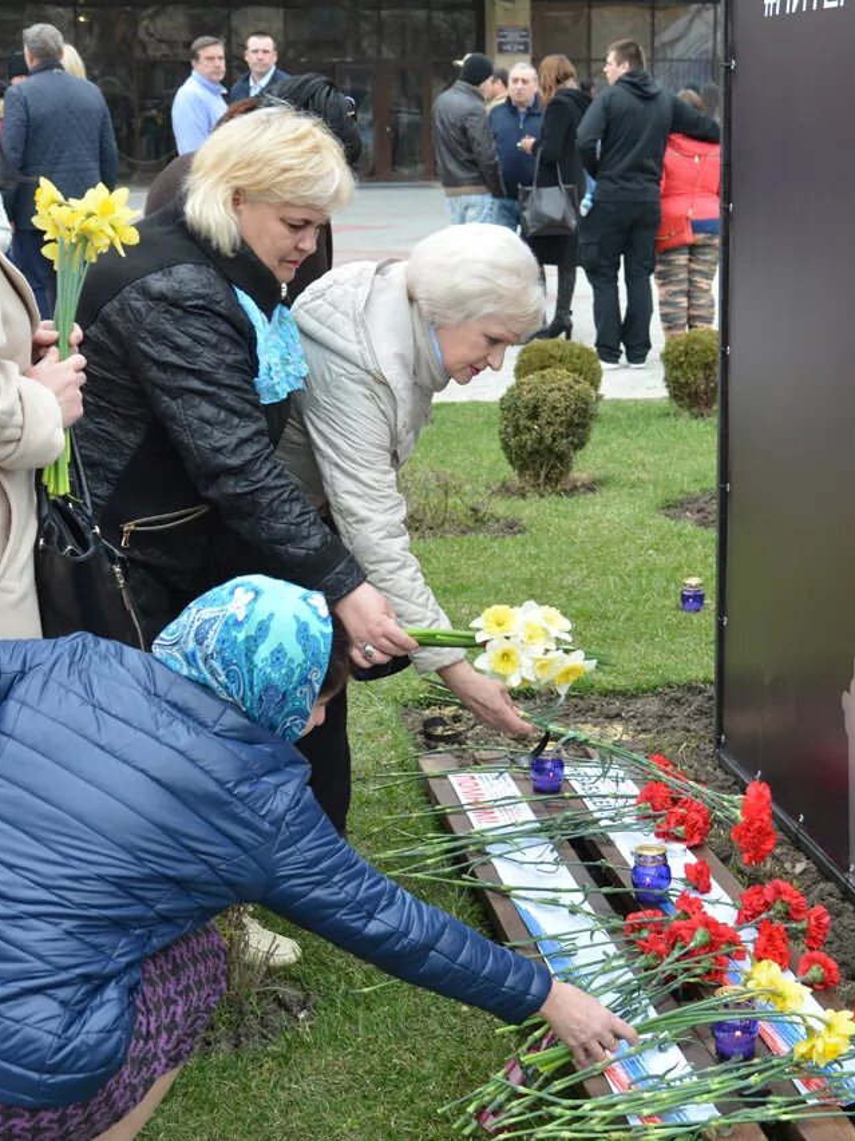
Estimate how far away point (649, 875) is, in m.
3.834
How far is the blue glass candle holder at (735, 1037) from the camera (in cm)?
318.6
